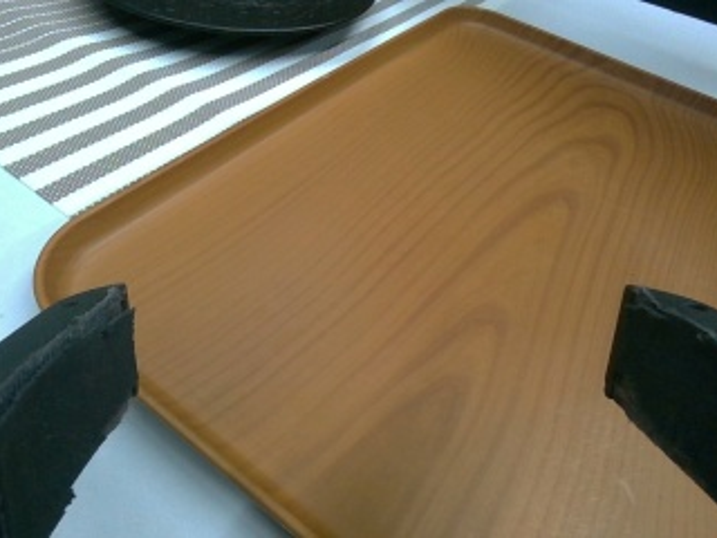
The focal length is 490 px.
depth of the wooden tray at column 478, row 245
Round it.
Maybe 22 cm.
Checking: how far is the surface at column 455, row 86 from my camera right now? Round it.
Its depth is about 31 cm.
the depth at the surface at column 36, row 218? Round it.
Close to 19 cm.
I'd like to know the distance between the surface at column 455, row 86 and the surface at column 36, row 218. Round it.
It comes to 25 cm.
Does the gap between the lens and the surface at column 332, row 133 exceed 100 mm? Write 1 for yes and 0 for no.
1
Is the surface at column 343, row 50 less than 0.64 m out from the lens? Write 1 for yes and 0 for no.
1
